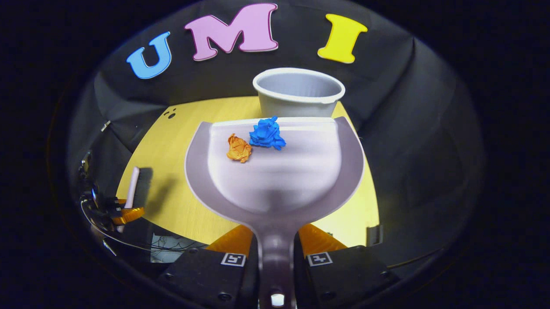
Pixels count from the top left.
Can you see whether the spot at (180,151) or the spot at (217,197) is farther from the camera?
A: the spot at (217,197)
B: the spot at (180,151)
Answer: B: the spot at (180,151)
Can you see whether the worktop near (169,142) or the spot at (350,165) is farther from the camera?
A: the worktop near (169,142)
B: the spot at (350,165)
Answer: A: the worktop near (169,142)
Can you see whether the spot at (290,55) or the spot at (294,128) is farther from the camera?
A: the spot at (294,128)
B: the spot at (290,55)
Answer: B: the spot at (290,55)
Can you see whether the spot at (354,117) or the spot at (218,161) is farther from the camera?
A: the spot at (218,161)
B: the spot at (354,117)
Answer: B: the spot at (354,117)
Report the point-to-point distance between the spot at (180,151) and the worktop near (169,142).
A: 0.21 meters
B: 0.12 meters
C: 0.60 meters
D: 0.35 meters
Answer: B: 0.12 meters
